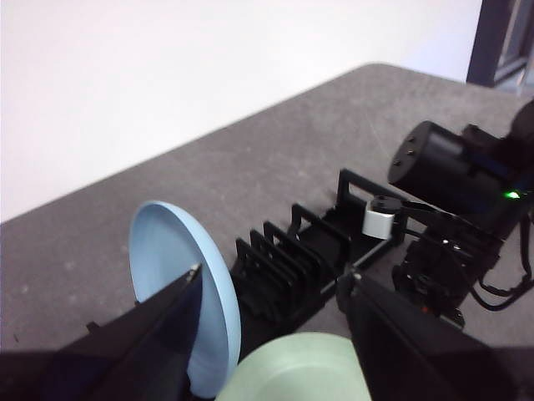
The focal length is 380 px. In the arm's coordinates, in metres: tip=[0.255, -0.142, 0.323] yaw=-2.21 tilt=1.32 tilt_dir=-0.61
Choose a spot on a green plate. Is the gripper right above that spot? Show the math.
Green plate: at (300, 368)
Going straight down, the gripper lands: below the image
Gap right in the image ≈ -0.005 m
Gap up in the image ≈ 0.159 m
Image right, in the arm's axes = (cos(yaw), sin(yaw)) = (cos(-2.21), sin(-2.21)) = (-0.597, -0.803)
Image up, in the arm's axes = (-sin(yaw), cos(yaw)) = (0.803, -0.597)
Move = gap right * image right + gap up * image up = -0.005 * (-0.597, -0.803) + 0.159 * (0.803, -0.597) = (0.131, -0.091) m
Target = tip + move = (0.255, -0.142) + (0.131, -0.091) = (0.386, -0.233) m
Distance to move = sqrt(0.131^2 + (-0.091)^2) = 0.160 m
Lined up (within 0.02 m)? 0.160 >= 0.02, so no
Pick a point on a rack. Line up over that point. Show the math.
Rack: at (309, 251)
Going straight down, the gripper lands: below the image
Gap right in the image ≈ 0.017 m
Gap up in the image ≈ 0.262 m
Image right, in the arm's axes = (cos(yaw), sin(yaw)) = (cos(-2.21), sin(-2.21)) = (-0.597, -0.803)
Image up, in the arm's axes = (-sin(yaw), cos(yaw)) = (0.803, -0.597)
Move = gap right * image right + gap up * image up = 0.017 * (-0.597, -0.803) + 0.262 * (0.803, -0.597) = (0.200, -0.170) m
Target = tip + move = (0.255, -0.142) + (0.200, -0.170) = (0.455, -0.312) m
Distance to move = sqrt(0.200^2 + (-0.170)^2) = 0.262 m
Lined up to begin with (within 0.02 m)? 0.262 >= 0.02, so no
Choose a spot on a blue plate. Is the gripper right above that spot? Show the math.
Blue plate: at (168, 260)
Going straight down, the gripper lands: below the image
Gap right in the image ≈ -0.146 m
Gap up in the image ≈ 0.237 m
Image right, in the arm's axes = (cos(yaw), sin(yaw)) = (cos(-2.21), sin(-2.21)) = (-0.597, -0.803)
Image up, in the arm's axes = (-sin(yaw), cos(yaw)) = (0.803, -0.597)
Move = gap right * image right + gap up * image up = -0.146 * (-0.597, -0.803) + 0.237 * (0.803, -0.597) = (0.277, -0.024) m
Target = tip + move = (0.255, -0.142) + (0.277, -0.024) = (0.532, -0.166) m
Distance to move = sqrt(0.277^2 + (-0.024)^2) = 0.278 m
Lined up (within 0.02 m)? 0.278 >= 0.02, so no
